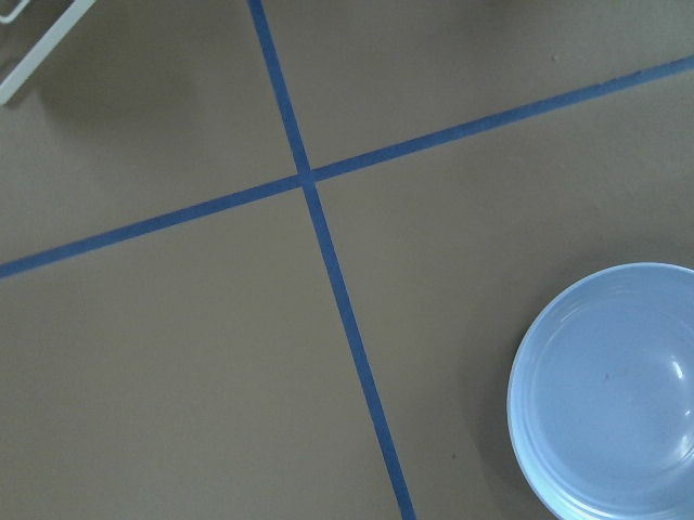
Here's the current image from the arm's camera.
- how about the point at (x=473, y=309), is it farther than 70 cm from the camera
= No
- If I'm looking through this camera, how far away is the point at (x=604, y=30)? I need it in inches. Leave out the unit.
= 15.0
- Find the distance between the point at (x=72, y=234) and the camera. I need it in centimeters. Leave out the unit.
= 37.6
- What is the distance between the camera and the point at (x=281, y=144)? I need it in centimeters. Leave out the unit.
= 37.9
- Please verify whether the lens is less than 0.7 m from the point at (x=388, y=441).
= Yes
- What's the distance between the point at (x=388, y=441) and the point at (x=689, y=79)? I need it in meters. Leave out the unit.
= 0.357
